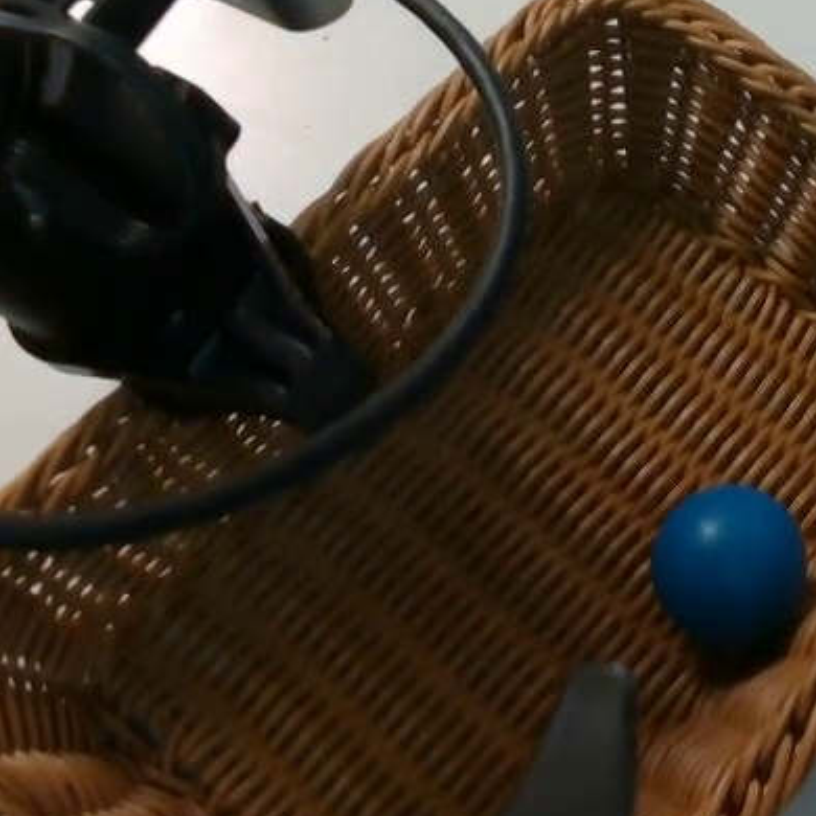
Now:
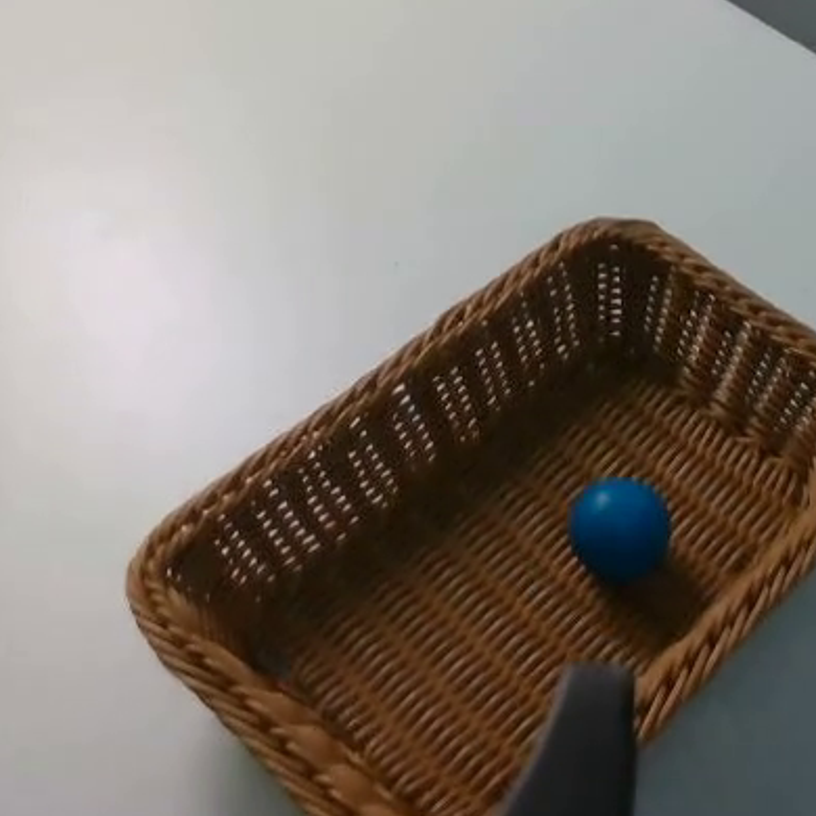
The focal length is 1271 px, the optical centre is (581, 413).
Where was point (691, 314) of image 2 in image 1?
[737, 128]
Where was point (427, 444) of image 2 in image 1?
hidden
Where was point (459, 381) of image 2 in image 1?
[382, 268]
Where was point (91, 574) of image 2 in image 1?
out of view
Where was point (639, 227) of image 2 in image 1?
out of view
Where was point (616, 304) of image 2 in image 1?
[617, 110]
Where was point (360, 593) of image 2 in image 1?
[262, 604]
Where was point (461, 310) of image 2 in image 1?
[378, 154]
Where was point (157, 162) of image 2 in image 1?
out of view
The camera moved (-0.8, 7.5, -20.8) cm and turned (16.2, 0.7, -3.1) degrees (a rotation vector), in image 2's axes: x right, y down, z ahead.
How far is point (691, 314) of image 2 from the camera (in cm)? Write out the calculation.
Match in image 1: (737, 128)
Lens distortion: small
Without the rotation = (737, 128) rotated by (-16.2, -0.7, 3.1) degrees = (723, 500)
Parallax in y = 500 − 314 = 186 px
Pixels from centre = 500 − 413 = 87 px
Depth = (focal length × move down − pixels from centre × move ahead) / parallax = (1271 × 7.5 − 87 × (-20.8)) / 186 = (9532.5 − (-1809.6)) / 186 = 11342.1 / 186 = 61.0 cm
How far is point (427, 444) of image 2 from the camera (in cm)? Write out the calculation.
Match in image 1: hidden, so can't triangulate
Estimated depth ≈ 58.1 cm
